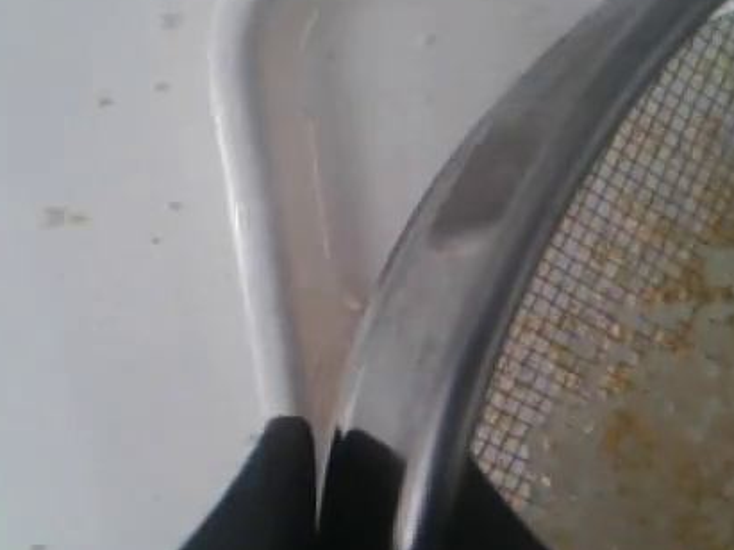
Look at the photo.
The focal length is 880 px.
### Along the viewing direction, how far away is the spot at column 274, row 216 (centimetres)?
~18.0 cm

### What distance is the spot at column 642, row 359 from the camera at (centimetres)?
~14.4 cm

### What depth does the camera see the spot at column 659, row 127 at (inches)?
~5.6 in

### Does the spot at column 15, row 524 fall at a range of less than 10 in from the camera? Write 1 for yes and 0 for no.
1

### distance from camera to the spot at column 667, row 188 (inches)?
~5.7 in

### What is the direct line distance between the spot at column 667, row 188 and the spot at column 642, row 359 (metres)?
~0.028 m

